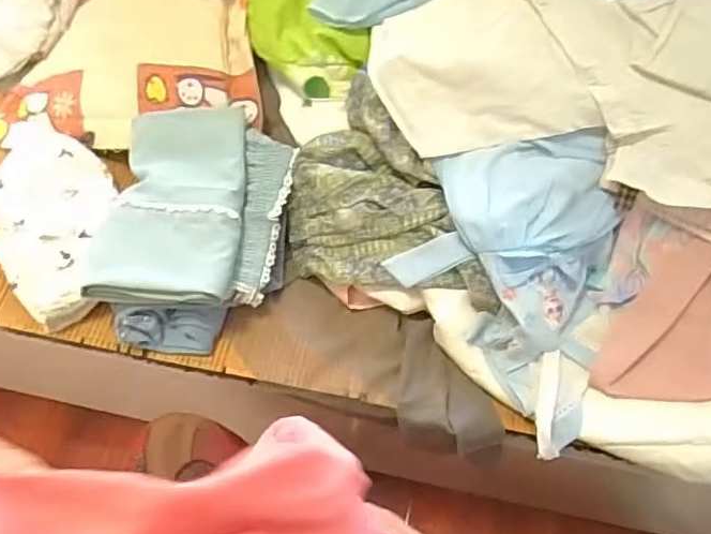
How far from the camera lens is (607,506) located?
93.3cm

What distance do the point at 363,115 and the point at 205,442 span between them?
0.387 metres

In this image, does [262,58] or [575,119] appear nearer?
[575,119]

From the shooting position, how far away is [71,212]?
2.497ft

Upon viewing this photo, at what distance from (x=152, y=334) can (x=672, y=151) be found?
24.48 inches

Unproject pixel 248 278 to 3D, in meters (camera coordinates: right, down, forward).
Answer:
(-0.121, 0.014, 0.702)

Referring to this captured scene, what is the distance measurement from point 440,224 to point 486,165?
8.1cm

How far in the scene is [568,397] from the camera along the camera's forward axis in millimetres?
644

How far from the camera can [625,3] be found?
25.73 inches

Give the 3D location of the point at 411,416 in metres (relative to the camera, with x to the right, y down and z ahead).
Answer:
(0.063, 0.168, 0.666)

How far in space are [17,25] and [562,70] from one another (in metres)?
0.777

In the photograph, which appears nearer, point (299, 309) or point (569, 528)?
point (299, 309)

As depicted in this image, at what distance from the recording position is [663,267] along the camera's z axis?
0.686m

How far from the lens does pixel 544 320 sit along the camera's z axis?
2.136 feet

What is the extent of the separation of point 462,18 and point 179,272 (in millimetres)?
413

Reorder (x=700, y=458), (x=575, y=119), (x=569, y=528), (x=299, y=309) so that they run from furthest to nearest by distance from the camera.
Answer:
(x=569, y=528) → (x=299, y=309) → (x=575, y=119) → (x=700, y=458)

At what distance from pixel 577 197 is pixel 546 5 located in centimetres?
20.3

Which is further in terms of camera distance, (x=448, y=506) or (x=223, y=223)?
(x=448, y=506)

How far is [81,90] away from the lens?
846mm

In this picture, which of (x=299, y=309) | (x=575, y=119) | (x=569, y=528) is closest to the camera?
(x=575, y=119)

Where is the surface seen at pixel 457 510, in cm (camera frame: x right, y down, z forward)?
(16.9, 40.3, 96.8)

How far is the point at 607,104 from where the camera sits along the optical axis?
2.168ft

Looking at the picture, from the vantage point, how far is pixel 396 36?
69.1 centimetres
